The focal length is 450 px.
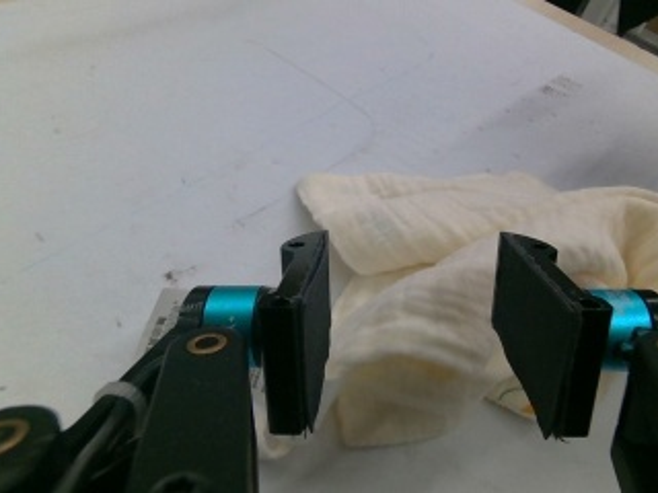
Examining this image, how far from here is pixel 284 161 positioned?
0.832ft

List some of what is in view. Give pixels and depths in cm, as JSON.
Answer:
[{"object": "cloth", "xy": [418, 309], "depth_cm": 11.0}]

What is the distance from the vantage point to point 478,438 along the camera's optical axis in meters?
0.17

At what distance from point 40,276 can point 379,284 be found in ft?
0.45

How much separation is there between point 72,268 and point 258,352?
14.7 cm

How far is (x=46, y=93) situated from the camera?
258 mm

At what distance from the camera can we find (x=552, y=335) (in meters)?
0.07

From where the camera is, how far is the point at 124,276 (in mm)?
193

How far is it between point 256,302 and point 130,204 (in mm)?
162

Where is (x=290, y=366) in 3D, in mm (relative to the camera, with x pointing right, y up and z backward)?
(-6, -20, -75)

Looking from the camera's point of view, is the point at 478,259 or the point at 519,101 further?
the point at 519,101

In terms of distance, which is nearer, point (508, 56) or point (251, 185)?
point (251, 185)

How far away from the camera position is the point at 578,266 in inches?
5.11

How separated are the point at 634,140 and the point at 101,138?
37.4cm

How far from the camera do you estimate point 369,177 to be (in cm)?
24.7

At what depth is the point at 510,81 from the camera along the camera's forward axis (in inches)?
14.26

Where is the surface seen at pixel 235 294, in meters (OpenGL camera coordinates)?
(-0.017, -0.009, -0.082)

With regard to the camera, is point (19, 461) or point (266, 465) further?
point (266, 465)
